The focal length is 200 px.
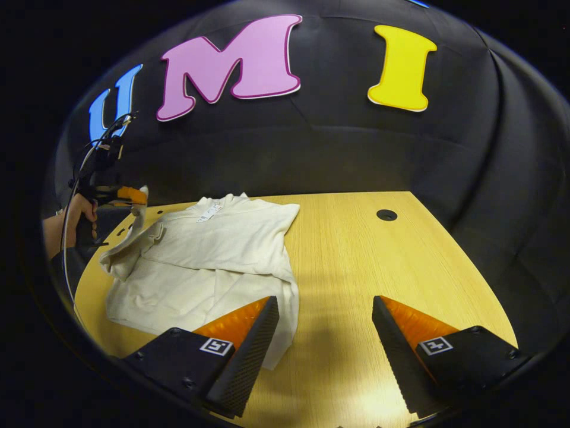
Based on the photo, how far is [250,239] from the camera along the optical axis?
0.424 m

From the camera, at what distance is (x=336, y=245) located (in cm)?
38.5

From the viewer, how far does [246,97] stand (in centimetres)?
34.9

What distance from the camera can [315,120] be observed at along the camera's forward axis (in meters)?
0.400

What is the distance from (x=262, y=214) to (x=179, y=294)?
30.5 cm

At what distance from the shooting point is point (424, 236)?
0.373m

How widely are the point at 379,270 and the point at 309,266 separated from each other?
0.136m

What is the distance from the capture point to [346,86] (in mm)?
323

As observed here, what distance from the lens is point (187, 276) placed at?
34.1 centimetres

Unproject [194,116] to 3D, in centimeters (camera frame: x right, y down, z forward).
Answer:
(-23.7, -26.6, 37.5)

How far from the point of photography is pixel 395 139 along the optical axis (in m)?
0.421

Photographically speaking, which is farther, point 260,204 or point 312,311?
point 260,204

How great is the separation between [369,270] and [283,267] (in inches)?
6.33

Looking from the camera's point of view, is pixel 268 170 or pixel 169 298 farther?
pixel 268 170

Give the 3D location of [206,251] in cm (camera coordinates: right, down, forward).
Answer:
(-18.5, 9.4, 40.8)

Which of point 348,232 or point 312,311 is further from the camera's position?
point 348,232

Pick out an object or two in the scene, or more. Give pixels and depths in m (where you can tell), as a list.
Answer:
- cable (65, 230)
- sleeve (126, 243)
- wooden table (367, 261): 0.336 m
- cream long-sleeved garment (206, 255): 0.393 m

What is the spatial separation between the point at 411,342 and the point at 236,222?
47.2cm
